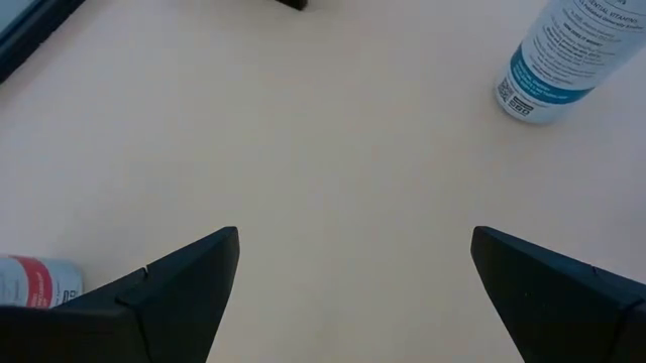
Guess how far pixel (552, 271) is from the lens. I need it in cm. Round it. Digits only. 7
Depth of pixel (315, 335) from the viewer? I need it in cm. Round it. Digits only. 20
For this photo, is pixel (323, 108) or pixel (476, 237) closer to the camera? pixel (476, 237)
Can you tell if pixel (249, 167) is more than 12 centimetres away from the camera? yes
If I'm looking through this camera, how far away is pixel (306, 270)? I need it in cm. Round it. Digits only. 22
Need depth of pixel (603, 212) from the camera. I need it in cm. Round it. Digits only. 23
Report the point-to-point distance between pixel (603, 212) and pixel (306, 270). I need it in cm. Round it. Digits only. 21
